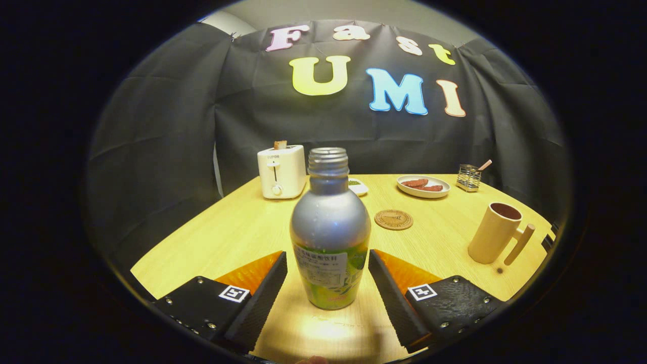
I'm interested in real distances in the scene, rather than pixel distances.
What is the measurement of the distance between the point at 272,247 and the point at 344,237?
220mm

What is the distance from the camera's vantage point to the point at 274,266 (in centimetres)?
11.3

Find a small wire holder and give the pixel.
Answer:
(468, 178)

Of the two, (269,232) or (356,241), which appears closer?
(356,241)

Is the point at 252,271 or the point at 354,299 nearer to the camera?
the point at 252,271

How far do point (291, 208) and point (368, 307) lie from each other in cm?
32.8

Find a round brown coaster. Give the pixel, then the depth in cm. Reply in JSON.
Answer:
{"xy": [393, 220], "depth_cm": 33.4}

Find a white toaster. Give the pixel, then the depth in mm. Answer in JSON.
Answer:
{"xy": [280, 172], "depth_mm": 430}

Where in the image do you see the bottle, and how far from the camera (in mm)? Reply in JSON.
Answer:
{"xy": [330, 229], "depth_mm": 99}

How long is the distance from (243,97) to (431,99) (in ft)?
3.273

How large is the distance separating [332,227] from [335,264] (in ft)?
0.116

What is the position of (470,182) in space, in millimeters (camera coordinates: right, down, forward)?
(580, -28, 490)

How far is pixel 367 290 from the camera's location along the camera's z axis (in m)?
0.169

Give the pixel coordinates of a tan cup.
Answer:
[495,232]

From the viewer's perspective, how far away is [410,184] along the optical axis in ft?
1.754

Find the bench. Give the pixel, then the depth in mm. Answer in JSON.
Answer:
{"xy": [227, 237], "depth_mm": 291}

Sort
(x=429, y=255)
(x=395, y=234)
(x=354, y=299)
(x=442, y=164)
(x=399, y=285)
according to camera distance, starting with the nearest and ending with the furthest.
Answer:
(x=399, y=285)
(x=354, y=299)
(x=429, y=255)
(x=395, y=234)
(x=442, y=164)

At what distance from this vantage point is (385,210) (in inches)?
15.09

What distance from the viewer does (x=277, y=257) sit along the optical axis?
130 mm

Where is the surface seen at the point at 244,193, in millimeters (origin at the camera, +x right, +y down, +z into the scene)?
(-294, 21, 526)

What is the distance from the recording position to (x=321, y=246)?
0.329 ft

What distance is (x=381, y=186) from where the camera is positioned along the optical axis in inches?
22.47

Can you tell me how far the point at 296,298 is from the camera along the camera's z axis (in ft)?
0.545
